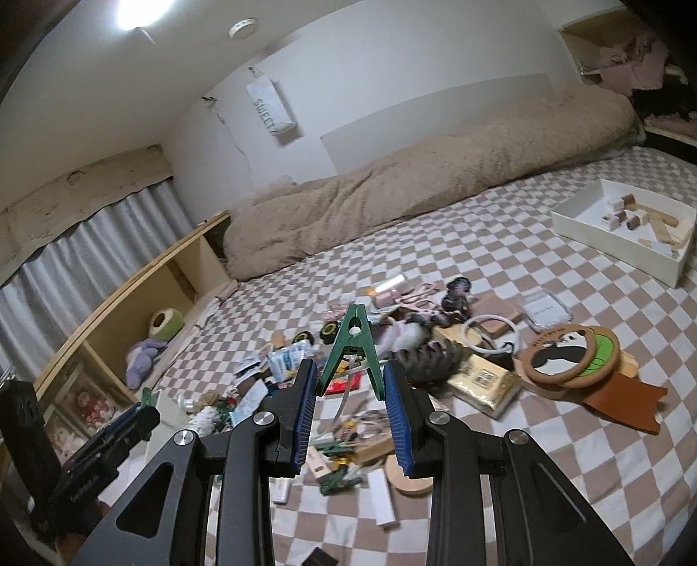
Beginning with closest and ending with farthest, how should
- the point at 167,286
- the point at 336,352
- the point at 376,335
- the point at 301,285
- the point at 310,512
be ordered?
the point at 336,352 → the point at 310,512 → the point at 376,335 → the point at 301,285 → the point at 167,286

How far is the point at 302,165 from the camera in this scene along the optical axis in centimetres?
112.7

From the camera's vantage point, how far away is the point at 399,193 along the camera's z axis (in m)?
0.860

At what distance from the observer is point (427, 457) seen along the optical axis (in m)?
0.066

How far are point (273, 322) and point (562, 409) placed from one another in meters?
0.658

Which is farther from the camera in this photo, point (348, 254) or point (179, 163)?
point (179, 163)

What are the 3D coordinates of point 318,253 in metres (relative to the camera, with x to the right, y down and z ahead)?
(-0.122, -0.173, 0.983)

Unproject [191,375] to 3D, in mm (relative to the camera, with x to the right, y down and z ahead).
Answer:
(-444, 210, 636)

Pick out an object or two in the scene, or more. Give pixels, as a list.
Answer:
- white tray (610, 248)

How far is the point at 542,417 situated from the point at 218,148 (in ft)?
5.074

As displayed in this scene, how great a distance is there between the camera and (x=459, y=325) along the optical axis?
1.204 feet

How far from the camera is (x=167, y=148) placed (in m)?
1.094

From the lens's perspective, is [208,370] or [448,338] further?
[208,370]

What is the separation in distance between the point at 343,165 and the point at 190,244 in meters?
0.778

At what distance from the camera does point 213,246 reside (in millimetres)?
1140

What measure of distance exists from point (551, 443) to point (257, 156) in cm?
141.7

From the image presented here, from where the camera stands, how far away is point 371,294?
0.522 m

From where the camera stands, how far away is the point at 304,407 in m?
0.089
